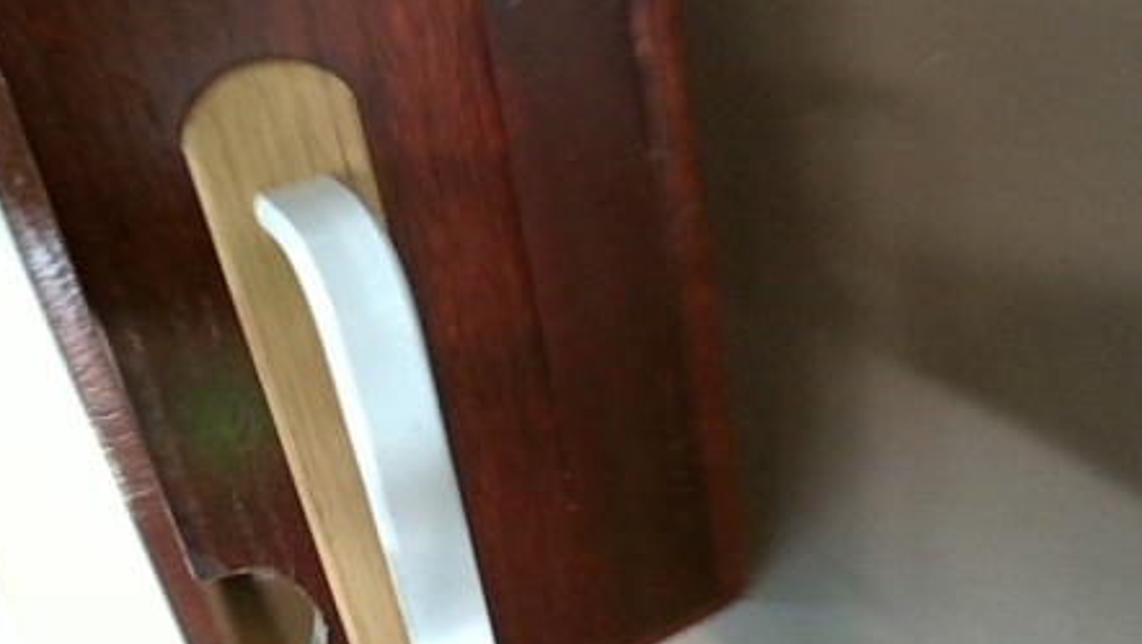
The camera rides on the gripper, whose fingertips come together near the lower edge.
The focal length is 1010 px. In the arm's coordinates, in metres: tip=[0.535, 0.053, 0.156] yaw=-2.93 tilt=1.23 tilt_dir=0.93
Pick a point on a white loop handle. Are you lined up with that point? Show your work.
White loop handle: pixel (404, 523)
Where the gripper would land, going straight down: (1091, 317)
Gap right in the image ≈ -0.013 m
Gap up in the image ≈ 0.010 m, after correcting for the viewing angle (in raw pixels, the point is below the landing spot)
Image right, in the arm's axes = (cos(yaw), sin(yaw)) = (cos(-2.93), sin(-2.93)) = (-0.978, -0.210)
Image up, in the arm's axes = (-sin(yaw), cos(yaw)) = (0.210, -0.978)
Move = gap right × image right + gap up × image up = -0.013 × (-0.978, -0.210) + 0.010 × (0.210, -0.978) = (0.015, -0.007) m
Target = tip + move = (0.535, 0.053) + (0.015, -0.007) = (0.550, 0.046) m
Distance to move = √(0.015² + (-0.007)²) = 0.017 m
Lined up (within 0.02 m)? 0.017 < 0.02, so yes
